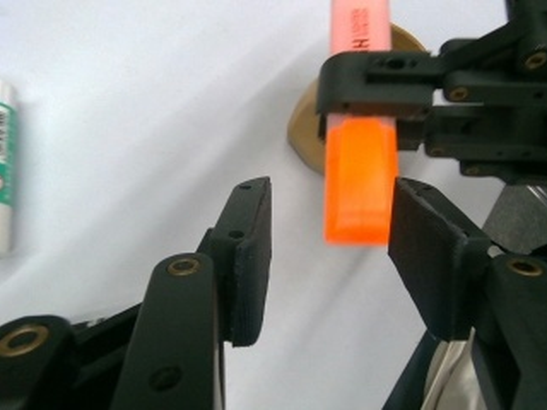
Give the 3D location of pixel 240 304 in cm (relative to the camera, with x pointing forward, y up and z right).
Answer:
(7.9, -2.1, -0.7)

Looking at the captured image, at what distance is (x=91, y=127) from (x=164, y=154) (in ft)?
0.152

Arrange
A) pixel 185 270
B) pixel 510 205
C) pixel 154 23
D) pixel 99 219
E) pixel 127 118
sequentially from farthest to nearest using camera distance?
pixel 510 205 → pixel 154 23 → pixel 127 118 → pixel 99 219 → pixel 185 270

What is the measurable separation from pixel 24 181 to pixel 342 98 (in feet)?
0.639

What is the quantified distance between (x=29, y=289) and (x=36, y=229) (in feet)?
0.108

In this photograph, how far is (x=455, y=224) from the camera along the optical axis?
0.246 ft

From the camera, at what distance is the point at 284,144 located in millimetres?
275

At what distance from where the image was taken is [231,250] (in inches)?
3.08

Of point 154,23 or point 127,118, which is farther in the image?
point 154,23

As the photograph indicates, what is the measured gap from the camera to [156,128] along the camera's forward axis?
253 mm

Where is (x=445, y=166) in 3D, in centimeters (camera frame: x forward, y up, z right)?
(31.0, 3.3, 14.9)

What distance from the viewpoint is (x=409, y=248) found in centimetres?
9.0

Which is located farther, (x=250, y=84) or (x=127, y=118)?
(x=250, y=84)

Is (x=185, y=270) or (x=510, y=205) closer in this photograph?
(x=185, y=270)

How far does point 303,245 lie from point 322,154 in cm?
6.4

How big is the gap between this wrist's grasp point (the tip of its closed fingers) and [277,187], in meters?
0.156

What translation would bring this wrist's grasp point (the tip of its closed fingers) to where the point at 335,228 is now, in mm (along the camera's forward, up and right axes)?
(11, -6, 1)

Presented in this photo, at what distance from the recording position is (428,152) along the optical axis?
5.91 inches

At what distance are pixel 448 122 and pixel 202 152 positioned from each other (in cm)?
16.3

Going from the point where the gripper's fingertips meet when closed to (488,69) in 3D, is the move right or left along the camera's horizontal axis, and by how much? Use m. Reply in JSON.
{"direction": "right", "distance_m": 0.045}

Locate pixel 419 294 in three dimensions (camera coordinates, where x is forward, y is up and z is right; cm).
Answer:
(8.6, -2.1, 3.5)

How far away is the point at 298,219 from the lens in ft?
0.859

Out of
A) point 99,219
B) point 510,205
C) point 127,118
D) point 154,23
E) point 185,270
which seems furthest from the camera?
point 510,205

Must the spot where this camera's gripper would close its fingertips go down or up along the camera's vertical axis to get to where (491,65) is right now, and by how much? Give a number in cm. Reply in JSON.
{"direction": "up", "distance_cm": 4.4}

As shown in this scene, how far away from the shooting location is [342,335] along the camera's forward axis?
247 millimetres

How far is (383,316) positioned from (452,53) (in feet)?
0.642

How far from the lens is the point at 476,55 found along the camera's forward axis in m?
0.105
